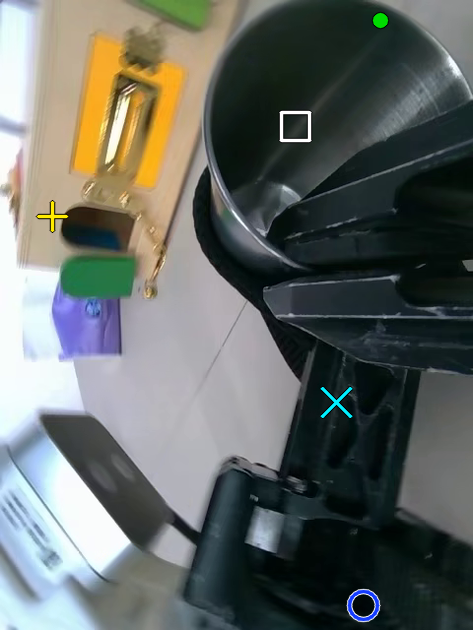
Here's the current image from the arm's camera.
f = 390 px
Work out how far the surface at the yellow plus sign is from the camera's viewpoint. 324 mm
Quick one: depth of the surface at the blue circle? 90 mm
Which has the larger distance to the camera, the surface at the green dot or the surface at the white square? the surface at the white square
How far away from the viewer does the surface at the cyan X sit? 96 mm
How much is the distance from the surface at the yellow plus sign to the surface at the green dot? 306 mm
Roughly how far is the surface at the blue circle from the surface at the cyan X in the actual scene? 48 mm
